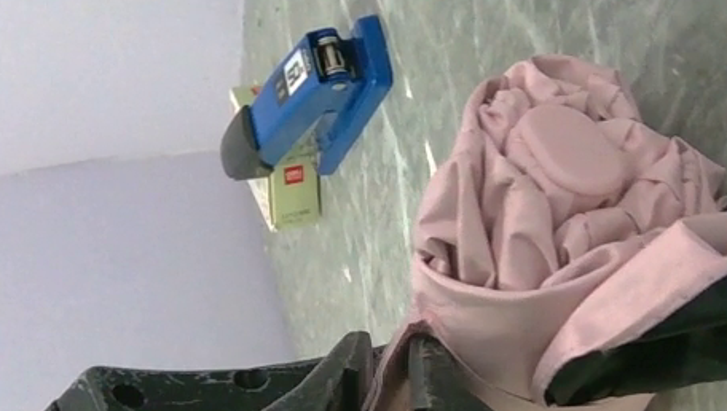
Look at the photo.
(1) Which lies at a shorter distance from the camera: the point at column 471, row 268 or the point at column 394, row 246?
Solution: I'd say the point at column 471, row 268.
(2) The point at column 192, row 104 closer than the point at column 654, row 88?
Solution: No.
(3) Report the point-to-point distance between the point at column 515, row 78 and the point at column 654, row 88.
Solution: 3.4 centimetres or so.
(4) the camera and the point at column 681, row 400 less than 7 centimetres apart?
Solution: No.
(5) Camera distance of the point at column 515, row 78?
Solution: Approximately 13.9 centimetres.
